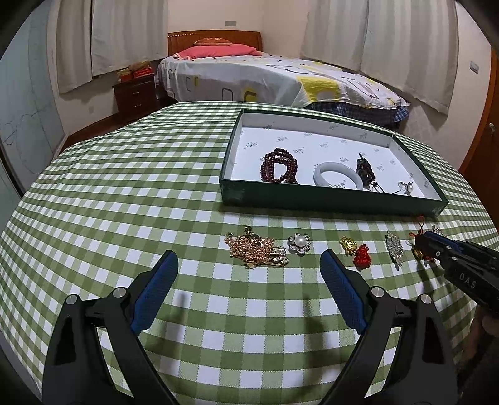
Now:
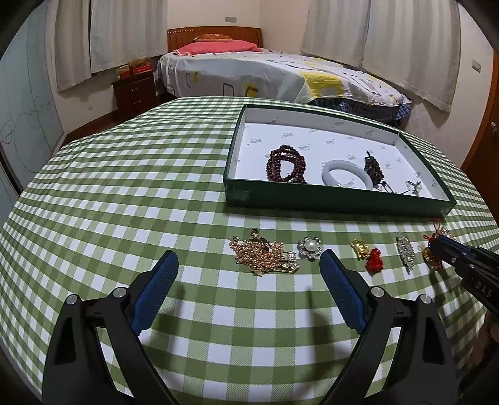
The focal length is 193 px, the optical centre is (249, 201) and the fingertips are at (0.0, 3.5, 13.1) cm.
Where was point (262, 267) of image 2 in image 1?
[254, 260]
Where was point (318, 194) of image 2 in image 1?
[309, 194]
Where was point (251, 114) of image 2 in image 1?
[248, 118]
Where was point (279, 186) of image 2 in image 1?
[272, 187]
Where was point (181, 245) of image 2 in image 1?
[180, 240]
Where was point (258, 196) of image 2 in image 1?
[252, 195]
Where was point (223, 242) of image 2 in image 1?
[219, 238]
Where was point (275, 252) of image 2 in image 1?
[266, 247]
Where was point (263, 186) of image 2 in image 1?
[257, 187]
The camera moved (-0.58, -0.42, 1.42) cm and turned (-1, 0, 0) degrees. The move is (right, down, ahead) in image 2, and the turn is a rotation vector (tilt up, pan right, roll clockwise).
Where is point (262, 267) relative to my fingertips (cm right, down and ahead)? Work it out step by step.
Match in image 1: (254, 260)
Lens distortion: too large to triangulate
Depth: about 14.3 cm
Right of the camera: about 1.0 cm
Down from the camera: about 5.2 cm
From the fingertips = (right, down, depth) - fingertips = (1.0, 5.2, 14.3) - (0.0, 3.5, 13.1) = (1.0, 1.7, 1.2) cm
Would closing now pinch that exact spot? no
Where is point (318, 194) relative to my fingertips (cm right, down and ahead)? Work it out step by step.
Match in image 1: (309, 194)
Lens distortion: small
With the camera's turn undone = (309, 194) rotated by (1, 0, 0) degrees = (309, 191)
Shift in x = 309 - 318 = -9 px, too small to triangulate
Depth: about 16.6 cm
Right of the camera: about 6.2 cm
Down from the camera: about -0.6 cm
From the fingertips = (right, down, depth) - fingertips = (6.2, -0.6, 16.6) - (0.0, 3.5, 13.1) = (6.2, -4.1, 3.5) cm
Would closing now pinch that exact spot? no
